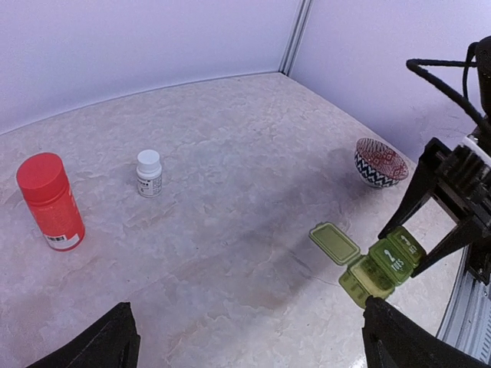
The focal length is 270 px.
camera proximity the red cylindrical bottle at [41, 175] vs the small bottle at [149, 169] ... red cylindrical bottle
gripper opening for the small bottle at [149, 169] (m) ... 0.032
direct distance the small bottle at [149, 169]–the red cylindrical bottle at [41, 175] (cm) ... 13.7
